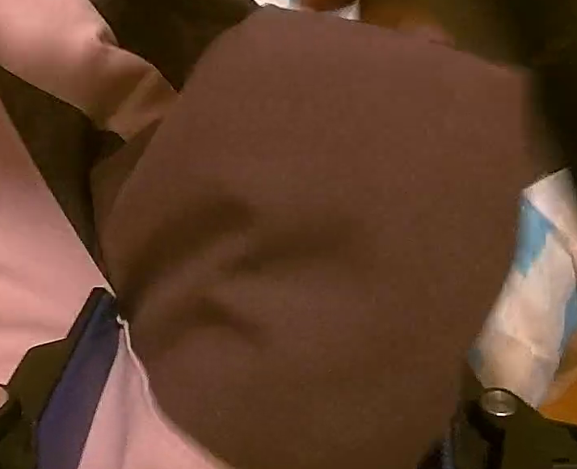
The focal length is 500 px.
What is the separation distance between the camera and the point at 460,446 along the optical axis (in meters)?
0.082

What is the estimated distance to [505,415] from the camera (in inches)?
3.35

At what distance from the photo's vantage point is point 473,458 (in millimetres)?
79

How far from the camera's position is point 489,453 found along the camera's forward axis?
0.265 ft

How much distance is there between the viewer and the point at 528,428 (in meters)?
0.082
